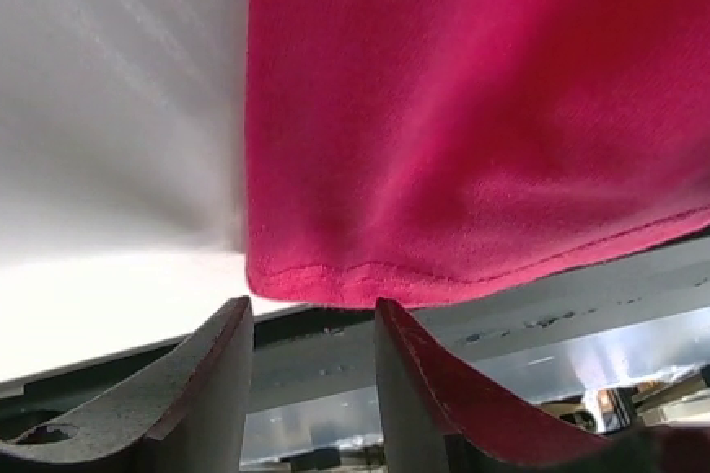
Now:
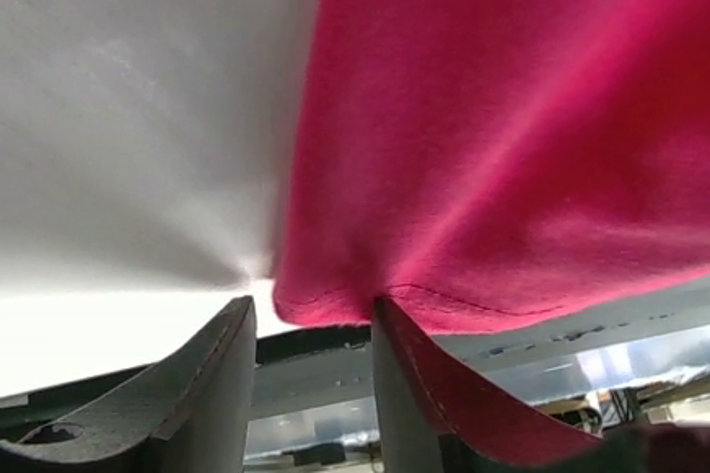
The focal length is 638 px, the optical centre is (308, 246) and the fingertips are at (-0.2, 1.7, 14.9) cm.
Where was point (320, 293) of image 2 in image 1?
[286, 267]
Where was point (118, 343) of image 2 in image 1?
[115, 322]
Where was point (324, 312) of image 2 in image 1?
[293, 286]
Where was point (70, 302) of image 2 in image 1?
[65, 271]
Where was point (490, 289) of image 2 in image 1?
[440, 256]
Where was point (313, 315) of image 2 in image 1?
[282, 289]
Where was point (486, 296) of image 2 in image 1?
[437, 264]
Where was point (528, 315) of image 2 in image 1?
[479, 283]
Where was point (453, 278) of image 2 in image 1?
[406, 247]
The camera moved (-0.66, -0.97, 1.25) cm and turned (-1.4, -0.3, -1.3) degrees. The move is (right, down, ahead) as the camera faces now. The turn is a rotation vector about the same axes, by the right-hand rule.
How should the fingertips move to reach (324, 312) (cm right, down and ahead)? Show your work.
In image 1: (293, 286)
Lens distortion: small
Corrected for the turn = (293, 286) rotated by (1.4, 0.3, 1.3) degrees = (296, 270)
Disparity in y = 270 - 312 = -42 px
Pixels from centre = 270 - 246 = 24 px
Depth = (focal length * move down - pixels from centre * move ahead) / disparity = (638 * (-0.97) - 24 * 1.25) / (-42) = (-618.86 - 30) / (-42) = -648.86 / (-42) = 15.4 cm
Right of the camera = (x - centre x) * depth / focal length = (324 - 308) * 15.4 / 638 = 0.4 cm
Down from the camera = (y - centre y) * depth / focal length = (312 - 246) * 15.4 / 638 = 1.6 cm
Offset = (right, down, depth) - fingertips = (0.4, 1.6, 15.4) - (-0.2, 1.7, 14.9) = (0.6, -0.1, 0.5) cm
Would closing now pinch that exact spot? yes
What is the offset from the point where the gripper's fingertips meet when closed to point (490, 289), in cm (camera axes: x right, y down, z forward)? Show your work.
In image 1: (440, 256)
Lens distortion: small
Corrected for the turn = (440, 256) rotated by (1.4, 0.3, 1.3) degrees = (443, 243)
Disparity in x = 443 - 490 = -47 px
Pixels from centre = 443 - 308 = 135 px
Depth = (focal length * move right - pixels from centre * move ahead) / disparity = (638 * (-0.66) - 135 * 1.25) / (-47) = (-421.08 - 168.75) / (-47) = -589.83 / (-47) = 12.5 cm
Right of the camera = (x - centre x) * depth / focal length = (490 - 308) * 12.5 / 638 = 3.6 cm
Down from the camera = (y - centre y) * depth / focal length = (289 - 246) * 12.5 / 638 = 0.8 cm
Offset = (right, down, depth) - fingertips = (3.6, 0.8, 12.5) - (-0.2, 1.7, 14.9) = (3.8, -0.9, -2.4) cm
Would closing now pinch that exact spot? no
